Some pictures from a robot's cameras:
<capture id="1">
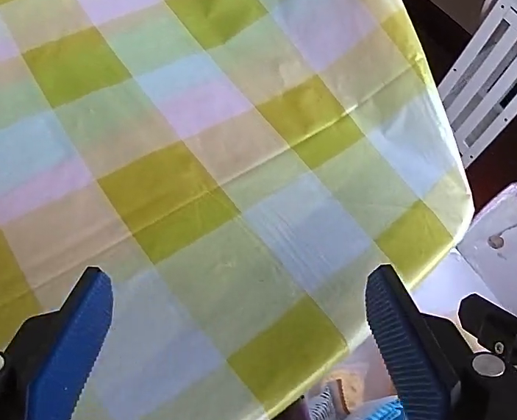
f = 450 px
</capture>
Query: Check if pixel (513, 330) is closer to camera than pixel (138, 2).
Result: Yes.
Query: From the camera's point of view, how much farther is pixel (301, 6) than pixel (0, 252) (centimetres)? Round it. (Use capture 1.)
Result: 10
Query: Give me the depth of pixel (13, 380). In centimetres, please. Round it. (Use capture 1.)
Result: 7
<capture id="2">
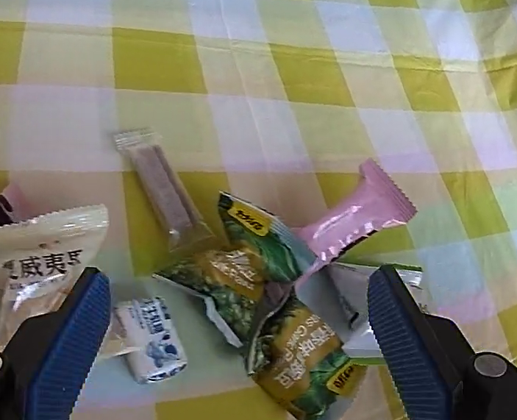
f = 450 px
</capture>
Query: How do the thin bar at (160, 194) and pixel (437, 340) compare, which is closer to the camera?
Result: pixel (437, 340)
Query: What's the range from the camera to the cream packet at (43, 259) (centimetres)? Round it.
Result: 15
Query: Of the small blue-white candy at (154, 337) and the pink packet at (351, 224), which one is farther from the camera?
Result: pink packet
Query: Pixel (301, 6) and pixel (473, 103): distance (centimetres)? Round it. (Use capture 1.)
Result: 104
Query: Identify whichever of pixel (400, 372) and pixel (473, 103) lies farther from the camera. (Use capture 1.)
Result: pixel (473, 103)
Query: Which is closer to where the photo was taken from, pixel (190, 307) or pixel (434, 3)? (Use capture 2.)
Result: pixel (190, 307)
